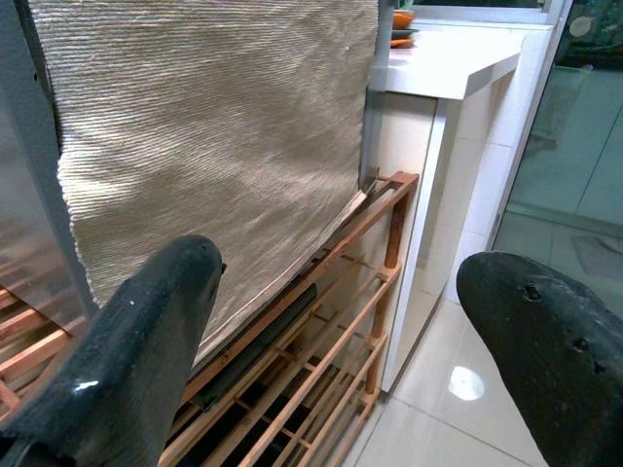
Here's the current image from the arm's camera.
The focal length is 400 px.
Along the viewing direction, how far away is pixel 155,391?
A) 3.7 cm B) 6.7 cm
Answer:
B
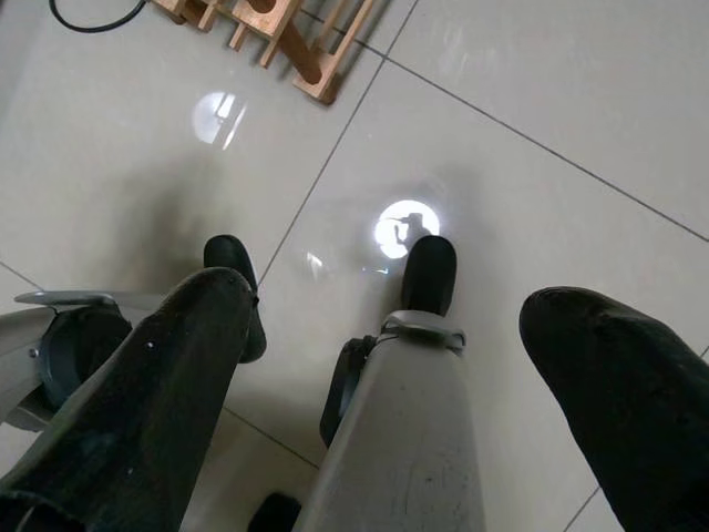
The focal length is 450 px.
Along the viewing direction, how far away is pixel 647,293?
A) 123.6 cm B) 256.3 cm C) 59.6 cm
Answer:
C
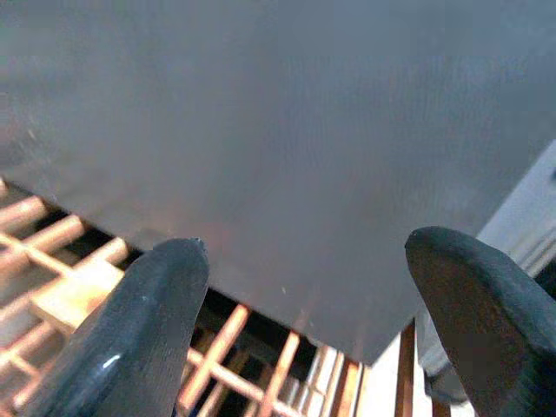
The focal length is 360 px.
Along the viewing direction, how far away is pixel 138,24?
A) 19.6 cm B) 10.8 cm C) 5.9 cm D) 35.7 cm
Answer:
A
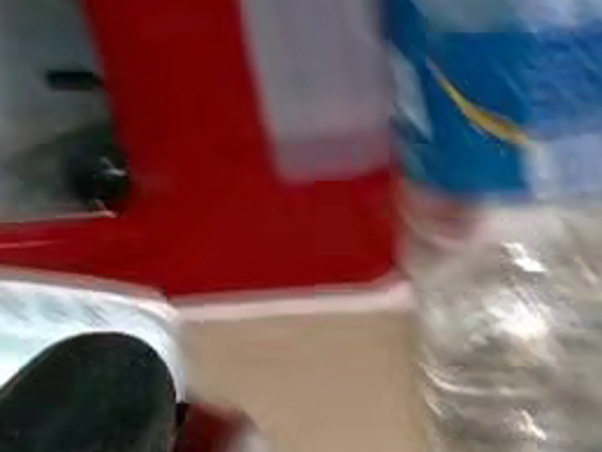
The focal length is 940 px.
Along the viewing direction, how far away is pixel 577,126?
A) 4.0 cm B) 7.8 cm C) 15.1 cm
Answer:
C
